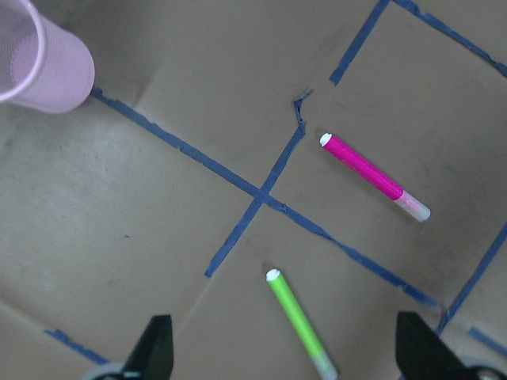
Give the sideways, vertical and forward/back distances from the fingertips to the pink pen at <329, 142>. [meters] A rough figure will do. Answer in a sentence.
Using the gripper's own axes, the move from the fingertips to the pink pen at <329, 142> is 0.06 m to the right, 0.09 m up and 0.21 m forward.
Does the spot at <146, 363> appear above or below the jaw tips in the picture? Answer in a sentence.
The spot at <146, 363> appears below the jaw tips in the picture.
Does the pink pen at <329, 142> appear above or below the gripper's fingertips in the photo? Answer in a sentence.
In the photo, the pink pen at <329, 142> is above the gripper's fingertips.
